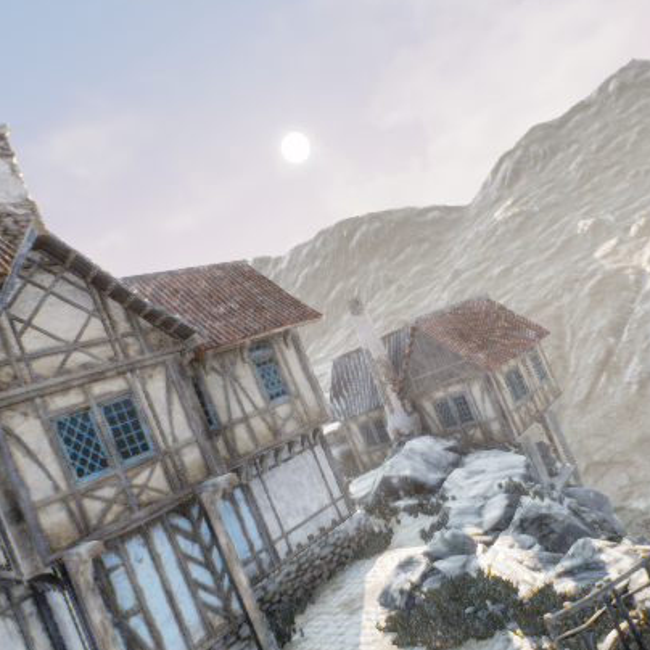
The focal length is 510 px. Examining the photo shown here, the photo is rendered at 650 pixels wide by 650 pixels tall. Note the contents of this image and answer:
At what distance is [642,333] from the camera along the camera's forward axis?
142 feet

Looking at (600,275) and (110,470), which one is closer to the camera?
(110,470)

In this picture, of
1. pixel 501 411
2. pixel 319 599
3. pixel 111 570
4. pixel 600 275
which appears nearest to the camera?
pixel 111 570

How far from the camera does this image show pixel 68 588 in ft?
30.4

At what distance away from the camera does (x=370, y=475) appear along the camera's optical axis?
2267 cm

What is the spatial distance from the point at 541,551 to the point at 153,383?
8.89m

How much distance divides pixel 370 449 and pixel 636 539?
40.7ft

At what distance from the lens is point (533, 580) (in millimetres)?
9174

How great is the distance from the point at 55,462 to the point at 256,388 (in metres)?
5.58

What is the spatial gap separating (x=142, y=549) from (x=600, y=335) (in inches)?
1883

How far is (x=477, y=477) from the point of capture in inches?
640

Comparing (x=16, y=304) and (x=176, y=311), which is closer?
(x=16, y=304)

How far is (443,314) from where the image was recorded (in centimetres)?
2320

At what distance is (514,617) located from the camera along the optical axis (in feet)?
27.1

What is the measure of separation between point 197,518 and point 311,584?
14.8 ft

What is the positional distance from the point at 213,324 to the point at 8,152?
6955 millimetres

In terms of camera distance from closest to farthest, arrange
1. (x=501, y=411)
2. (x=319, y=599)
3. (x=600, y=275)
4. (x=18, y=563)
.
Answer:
(x=18, y=563)
(x=319, y=599)
(x=501, y=411)
(x=600, y=275)

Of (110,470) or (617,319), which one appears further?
(617,319)

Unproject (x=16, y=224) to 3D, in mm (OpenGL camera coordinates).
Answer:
(-7886, 2523, -14019)

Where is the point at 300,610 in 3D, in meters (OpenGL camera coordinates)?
(-0.60, -7.26, -12.69)

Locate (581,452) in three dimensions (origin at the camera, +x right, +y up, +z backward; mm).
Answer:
(19130, -9607, -36574)

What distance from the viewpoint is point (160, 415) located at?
36.7 feet

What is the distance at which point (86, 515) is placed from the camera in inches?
379
